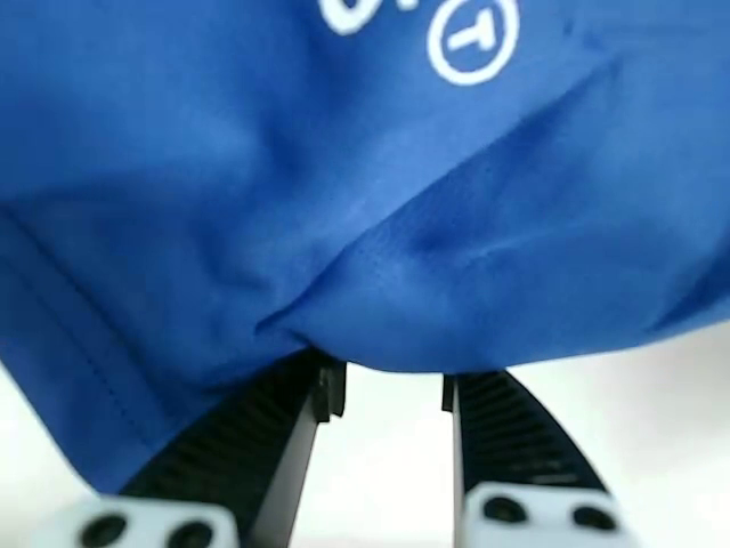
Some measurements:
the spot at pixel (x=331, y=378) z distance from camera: 11.7 centimeters
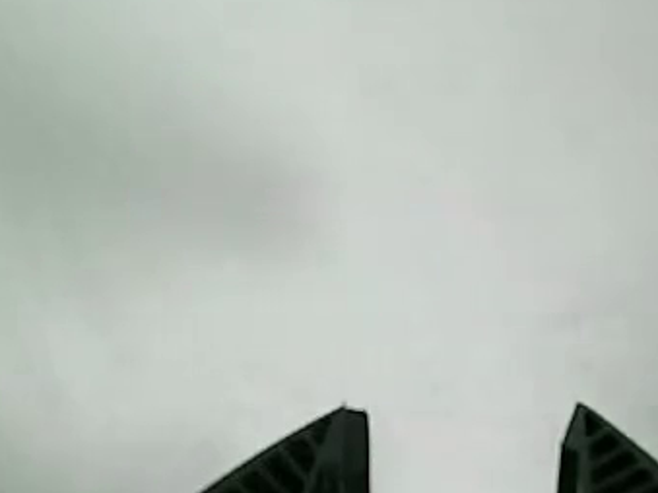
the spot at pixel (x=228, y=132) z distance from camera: 17.6 centimeters
